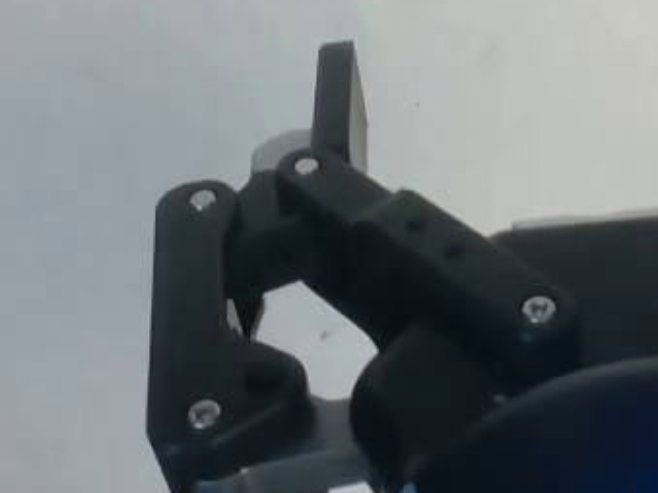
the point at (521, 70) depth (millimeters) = 490
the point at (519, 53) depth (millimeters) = 485
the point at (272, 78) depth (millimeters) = 496
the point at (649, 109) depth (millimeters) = 501
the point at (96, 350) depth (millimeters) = 604
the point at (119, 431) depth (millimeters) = 644
